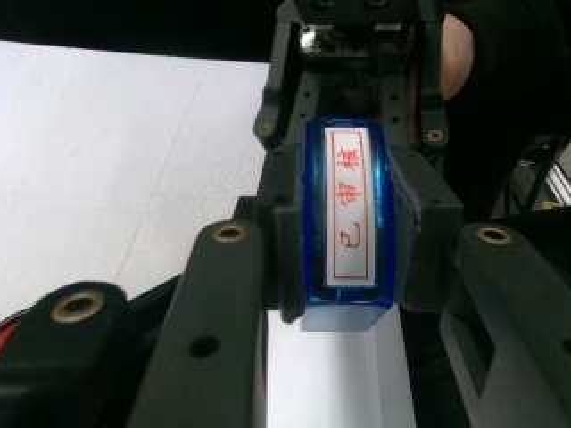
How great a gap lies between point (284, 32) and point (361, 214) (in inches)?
4.20

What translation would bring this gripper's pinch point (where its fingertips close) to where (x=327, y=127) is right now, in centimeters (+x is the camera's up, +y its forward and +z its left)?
(2.3, 1.5, -0.1)

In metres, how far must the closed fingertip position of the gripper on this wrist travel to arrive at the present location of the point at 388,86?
0.077

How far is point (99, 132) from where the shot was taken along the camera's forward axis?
0.394 metres

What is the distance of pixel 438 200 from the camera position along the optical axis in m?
0.087

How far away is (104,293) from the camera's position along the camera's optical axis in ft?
0.228

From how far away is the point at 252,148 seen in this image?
15.17 inches

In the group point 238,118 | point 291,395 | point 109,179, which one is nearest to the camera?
point 291,395

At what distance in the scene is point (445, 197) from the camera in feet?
0.288

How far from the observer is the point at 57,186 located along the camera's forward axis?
342 millimetres

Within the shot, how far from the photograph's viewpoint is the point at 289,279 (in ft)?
0.306

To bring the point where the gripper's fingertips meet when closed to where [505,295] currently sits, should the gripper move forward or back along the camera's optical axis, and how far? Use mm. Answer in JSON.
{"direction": "back", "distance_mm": 46}

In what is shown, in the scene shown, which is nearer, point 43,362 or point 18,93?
point 43,362

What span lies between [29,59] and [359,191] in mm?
531

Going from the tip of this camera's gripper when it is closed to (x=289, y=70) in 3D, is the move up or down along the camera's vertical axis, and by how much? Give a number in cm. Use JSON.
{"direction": "up", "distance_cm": 5.9}

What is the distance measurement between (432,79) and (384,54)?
22 mm

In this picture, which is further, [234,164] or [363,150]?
[234,164]

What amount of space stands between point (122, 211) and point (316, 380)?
0.672ft

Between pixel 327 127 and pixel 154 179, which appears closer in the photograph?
pixel 327 127

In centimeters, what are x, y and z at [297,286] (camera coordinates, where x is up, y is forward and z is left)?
(-1.8, 9.4, -0.3)

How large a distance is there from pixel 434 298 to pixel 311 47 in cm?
11.7

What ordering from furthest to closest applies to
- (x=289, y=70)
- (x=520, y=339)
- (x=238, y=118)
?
(x=238, y=118) → (x=289, y=70) → (x=520, y=339)

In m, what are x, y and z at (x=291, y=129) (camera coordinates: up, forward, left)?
(0.036, 0.167, -0.003)

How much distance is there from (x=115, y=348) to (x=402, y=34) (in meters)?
0.149

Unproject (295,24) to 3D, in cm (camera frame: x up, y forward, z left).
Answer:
(8.4, 17.1, -0.5)

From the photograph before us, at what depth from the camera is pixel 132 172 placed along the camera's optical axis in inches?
14.08

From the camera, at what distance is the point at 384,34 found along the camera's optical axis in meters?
0.154
